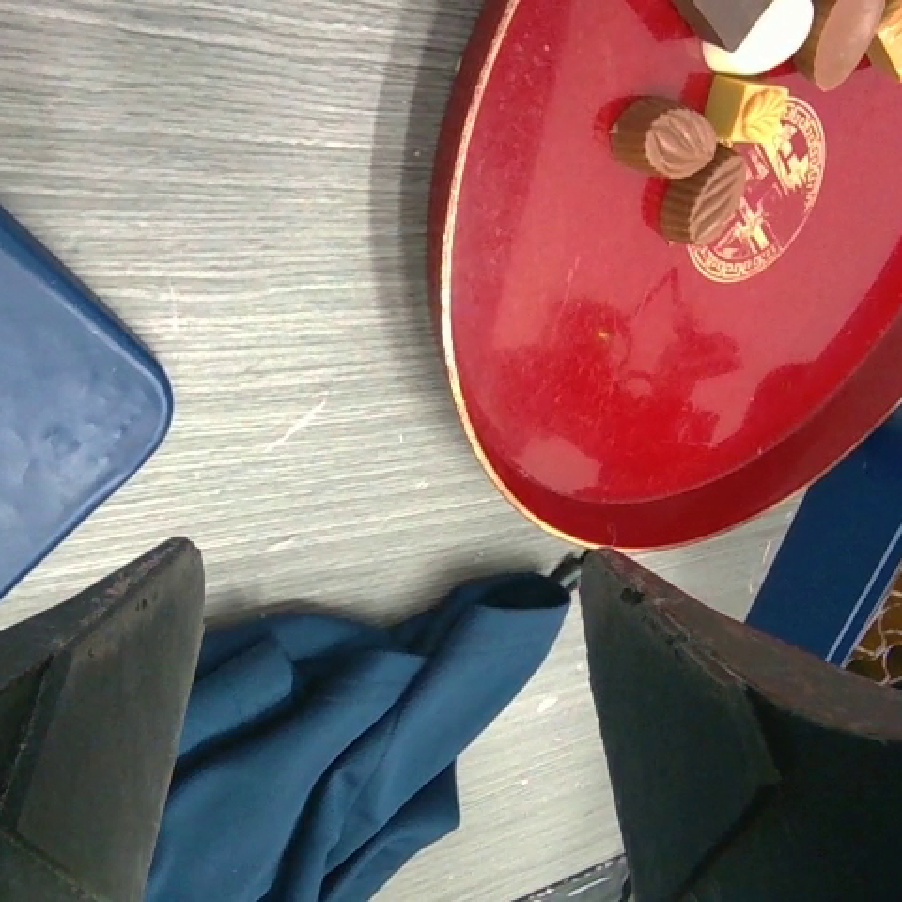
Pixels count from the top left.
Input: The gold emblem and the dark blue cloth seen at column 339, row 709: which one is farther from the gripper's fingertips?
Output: The gold emblem.
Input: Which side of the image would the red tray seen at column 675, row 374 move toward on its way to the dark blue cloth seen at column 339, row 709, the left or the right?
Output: Left.
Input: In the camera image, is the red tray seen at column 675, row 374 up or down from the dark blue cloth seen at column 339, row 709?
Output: Up.
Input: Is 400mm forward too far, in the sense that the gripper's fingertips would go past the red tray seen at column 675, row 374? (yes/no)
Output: Yes.
